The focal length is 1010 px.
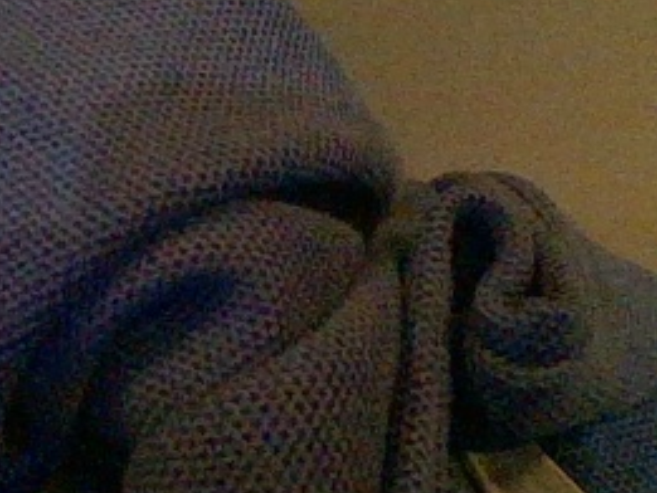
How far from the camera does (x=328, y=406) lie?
0.238ft

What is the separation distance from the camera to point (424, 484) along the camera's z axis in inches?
3.00

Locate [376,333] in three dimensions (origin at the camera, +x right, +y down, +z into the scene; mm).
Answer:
(3, 7, 80)

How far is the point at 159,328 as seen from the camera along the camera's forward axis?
7.7 cm

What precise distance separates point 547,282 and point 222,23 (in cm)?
3.6

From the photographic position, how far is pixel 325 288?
82 millimetres

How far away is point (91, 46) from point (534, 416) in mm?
48

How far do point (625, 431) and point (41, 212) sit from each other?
2.20 inches

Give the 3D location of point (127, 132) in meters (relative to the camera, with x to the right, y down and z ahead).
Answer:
(-0.016, -0.009, 0.077)

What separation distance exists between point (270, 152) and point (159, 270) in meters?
0.015

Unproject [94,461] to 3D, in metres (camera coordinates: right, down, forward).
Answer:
(-0.019, 0.017, 0.080)

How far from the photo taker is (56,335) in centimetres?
7.6

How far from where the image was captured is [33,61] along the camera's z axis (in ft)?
0.260

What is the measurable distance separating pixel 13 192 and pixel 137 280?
11 millimetres

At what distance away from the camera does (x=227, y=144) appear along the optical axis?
8.1cm

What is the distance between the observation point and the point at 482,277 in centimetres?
9.1

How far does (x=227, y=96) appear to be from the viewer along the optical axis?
0.084m
